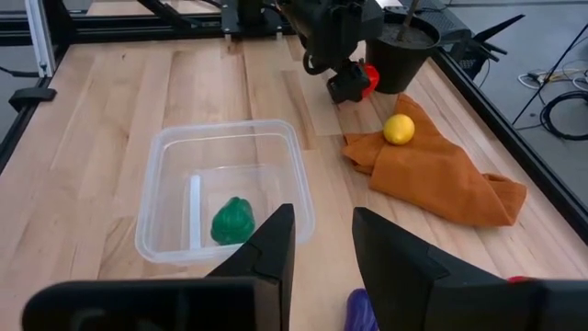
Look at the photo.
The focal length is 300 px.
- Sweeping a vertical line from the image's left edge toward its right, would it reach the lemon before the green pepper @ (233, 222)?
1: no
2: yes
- 1
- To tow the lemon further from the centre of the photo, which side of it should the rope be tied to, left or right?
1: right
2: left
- 1
